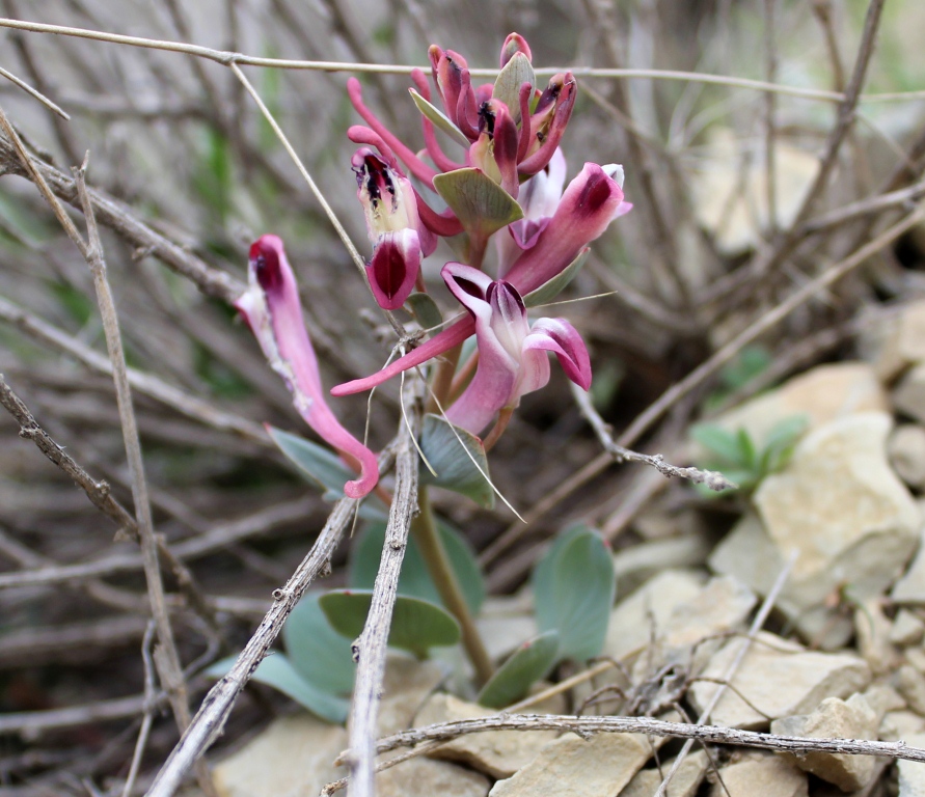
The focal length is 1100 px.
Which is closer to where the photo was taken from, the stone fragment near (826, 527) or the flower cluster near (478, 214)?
the flower cluster
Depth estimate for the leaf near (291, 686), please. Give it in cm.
about 16.0cm
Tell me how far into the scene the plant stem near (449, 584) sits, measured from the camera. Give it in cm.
about 15.4cm
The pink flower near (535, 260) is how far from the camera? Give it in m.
about 0.132m
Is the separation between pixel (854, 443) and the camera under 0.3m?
yes
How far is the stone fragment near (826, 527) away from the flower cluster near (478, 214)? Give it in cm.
about 8.2cm
